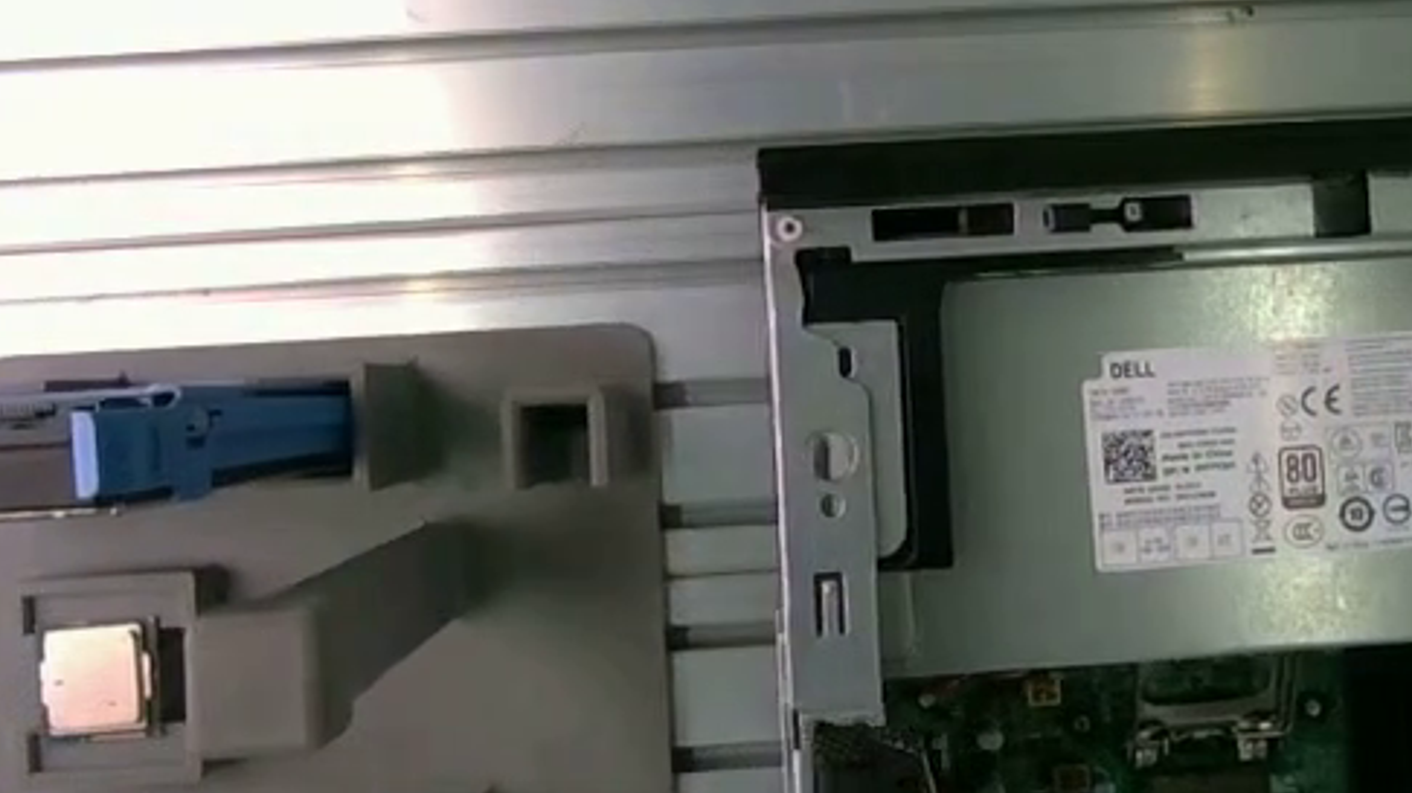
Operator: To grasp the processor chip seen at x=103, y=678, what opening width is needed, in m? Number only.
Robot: 0.033
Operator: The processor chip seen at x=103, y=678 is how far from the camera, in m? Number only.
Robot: 0.351
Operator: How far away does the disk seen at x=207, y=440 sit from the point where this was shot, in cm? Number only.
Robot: 25.1
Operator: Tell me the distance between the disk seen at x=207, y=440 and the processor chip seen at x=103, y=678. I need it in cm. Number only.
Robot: 15.6
